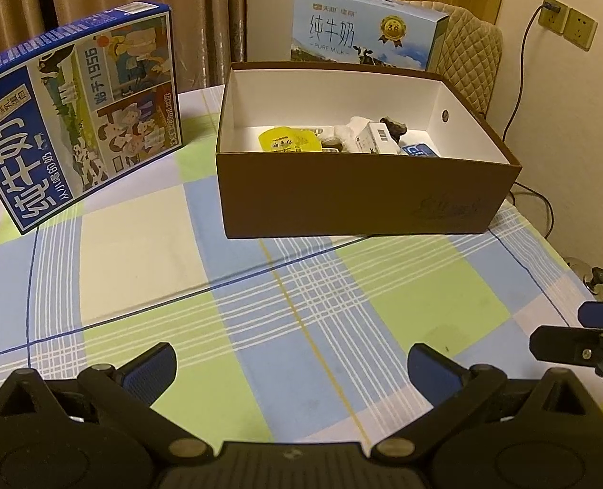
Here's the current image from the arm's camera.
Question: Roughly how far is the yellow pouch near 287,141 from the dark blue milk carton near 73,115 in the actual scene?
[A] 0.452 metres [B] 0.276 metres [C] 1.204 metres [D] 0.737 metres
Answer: B

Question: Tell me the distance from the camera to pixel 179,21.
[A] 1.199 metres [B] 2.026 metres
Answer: A

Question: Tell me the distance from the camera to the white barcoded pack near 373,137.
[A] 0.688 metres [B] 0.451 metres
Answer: B

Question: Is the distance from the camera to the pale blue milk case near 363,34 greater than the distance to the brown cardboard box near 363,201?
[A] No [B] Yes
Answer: B

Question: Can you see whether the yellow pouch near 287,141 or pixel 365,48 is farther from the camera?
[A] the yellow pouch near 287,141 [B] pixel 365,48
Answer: B

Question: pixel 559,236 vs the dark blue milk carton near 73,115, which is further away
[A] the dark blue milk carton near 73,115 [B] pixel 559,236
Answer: B

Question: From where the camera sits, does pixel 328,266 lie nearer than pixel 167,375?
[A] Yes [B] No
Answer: B

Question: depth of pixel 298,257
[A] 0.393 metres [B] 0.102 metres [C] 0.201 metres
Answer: A

